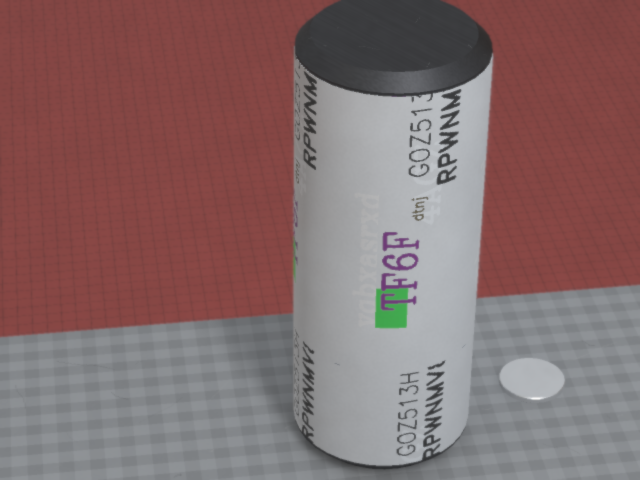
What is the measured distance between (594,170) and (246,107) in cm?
38.0

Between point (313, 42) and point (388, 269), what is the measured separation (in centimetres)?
6.5

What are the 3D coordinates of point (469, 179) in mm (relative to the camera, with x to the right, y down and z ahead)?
(40, -16, 503)

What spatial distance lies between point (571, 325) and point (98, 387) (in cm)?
15.6

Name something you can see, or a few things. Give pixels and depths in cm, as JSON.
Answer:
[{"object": "can", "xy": [387, 226], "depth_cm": 50.0}]

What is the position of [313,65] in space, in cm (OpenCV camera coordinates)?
(-0.2, -4.5, 48.7)

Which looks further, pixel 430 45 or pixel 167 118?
pixel 167 118

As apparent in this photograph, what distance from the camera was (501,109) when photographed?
201.3cm

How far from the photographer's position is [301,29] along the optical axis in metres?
0.503

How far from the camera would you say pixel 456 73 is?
0.482m

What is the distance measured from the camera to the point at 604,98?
203.5 cm

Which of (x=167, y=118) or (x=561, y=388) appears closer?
(x=561, y=388)

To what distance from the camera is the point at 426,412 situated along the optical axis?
539 millimetres

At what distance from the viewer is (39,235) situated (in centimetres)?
180.5

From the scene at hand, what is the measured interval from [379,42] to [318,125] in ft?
0.089

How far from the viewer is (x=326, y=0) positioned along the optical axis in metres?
2.223

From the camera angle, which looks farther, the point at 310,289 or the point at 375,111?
the point at 310,289

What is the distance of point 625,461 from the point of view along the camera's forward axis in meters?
0.557
